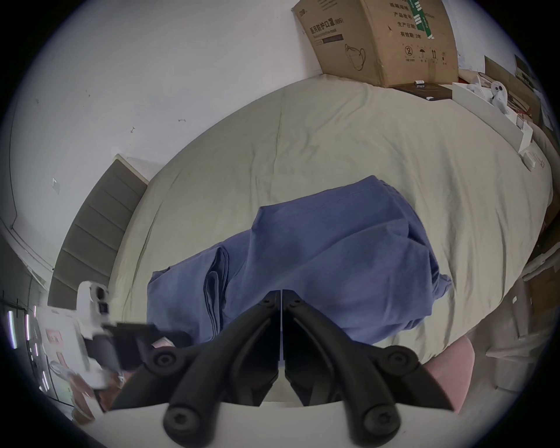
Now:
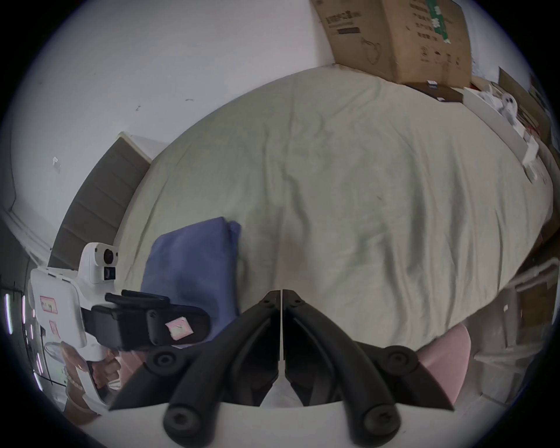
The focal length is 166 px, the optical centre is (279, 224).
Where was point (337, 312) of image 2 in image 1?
hidden
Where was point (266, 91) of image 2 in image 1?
[255, 107]
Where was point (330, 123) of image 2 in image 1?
[316, 137]
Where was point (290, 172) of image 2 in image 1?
[275, 193]
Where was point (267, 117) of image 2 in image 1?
[255, 135]
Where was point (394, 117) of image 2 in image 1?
[382, 124]
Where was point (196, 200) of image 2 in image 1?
[188, 224]
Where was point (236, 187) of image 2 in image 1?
[224, 210]
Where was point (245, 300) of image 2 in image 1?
hidden
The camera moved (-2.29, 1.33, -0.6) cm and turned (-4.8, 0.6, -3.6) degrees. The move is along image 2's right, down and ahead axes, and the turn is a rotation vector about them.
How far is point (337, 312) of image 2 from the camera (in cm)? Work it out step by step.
Same point in image 1: hidden, so can't triangulate
Depth ≈ 15.2 cm
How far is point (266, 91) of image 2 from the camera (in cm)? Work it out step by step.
Same point in image 1: (255, 107)
Lens distortion: too large to triangulate
Depth ≈ 63.1 cm
